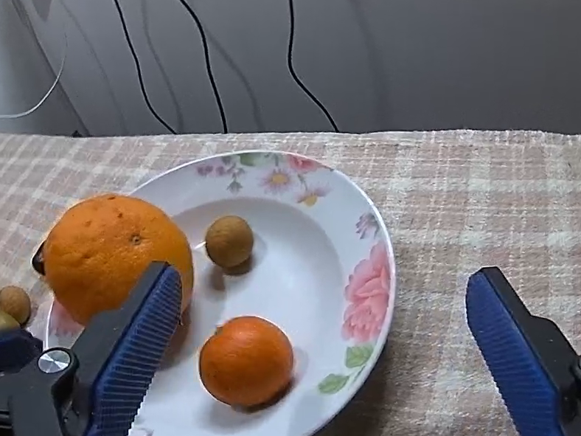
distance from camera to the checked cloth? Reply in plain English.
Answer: Close to 0.189 metres.
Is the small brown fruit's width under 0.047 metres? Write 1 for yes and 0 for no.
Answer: 1
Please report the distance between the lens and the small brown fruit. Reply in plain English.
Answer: Its depth is about 0.224 metres.
